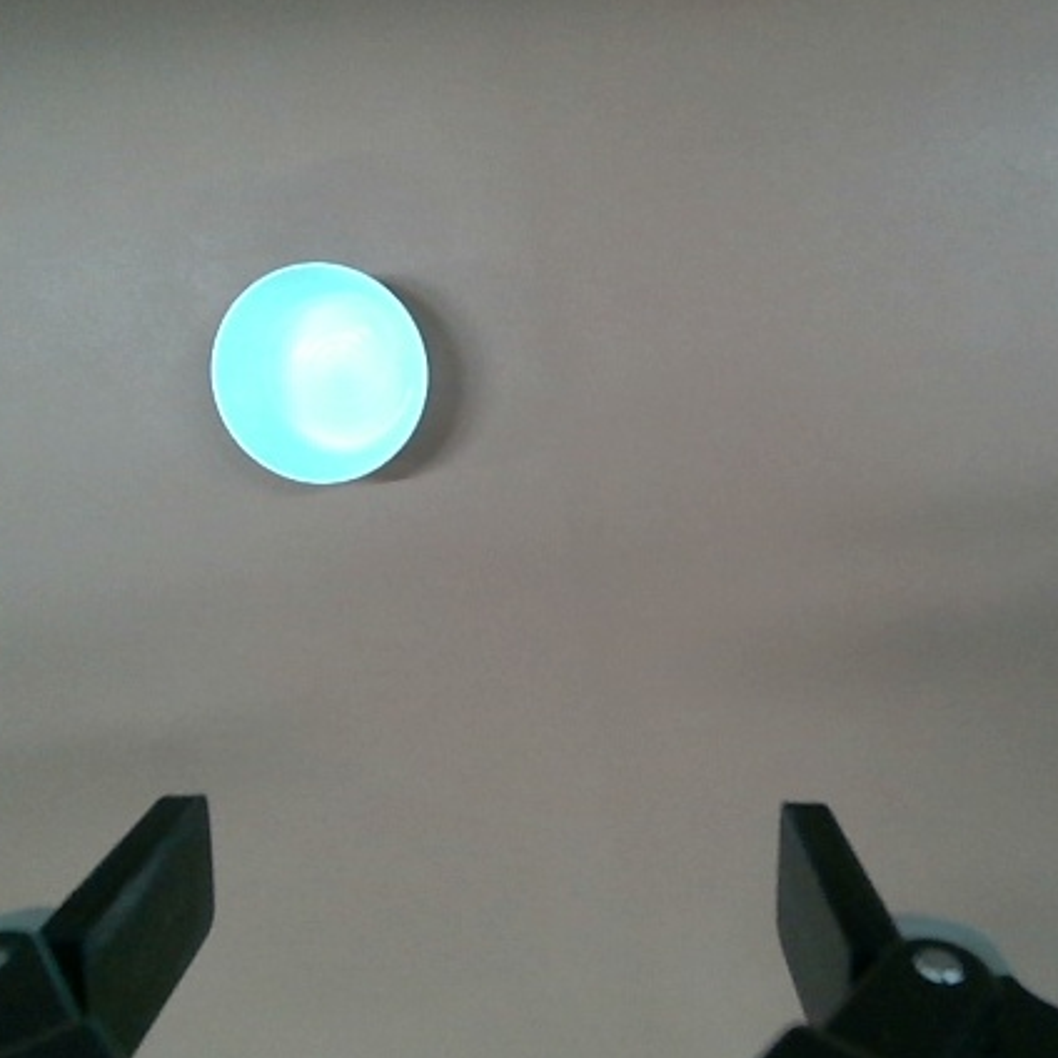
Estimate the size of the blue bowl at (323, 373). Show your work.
True span ≈ 12.2 cm
Opposite edges: (241, 295), (398, 452)
Apparent span = √((398 − 241)² + (452 − 295)²) = 222 px
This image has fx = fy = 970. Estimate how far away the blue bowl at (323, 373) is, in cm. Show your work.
Depth = focal length × true span ÷ apparent span = 970 × 12.2 ÷ 222 = 53.3 cm
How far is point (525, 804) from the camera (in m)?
0.592
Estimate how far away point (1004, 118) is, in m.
0.534
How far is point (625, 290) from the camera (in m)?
0.556
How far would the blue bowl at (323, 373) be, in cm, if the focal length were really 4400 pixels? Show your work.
Depth = focal length × true span ÷ apparent span = 4400 × 12.2 ÷ 222 = 241.8 cm
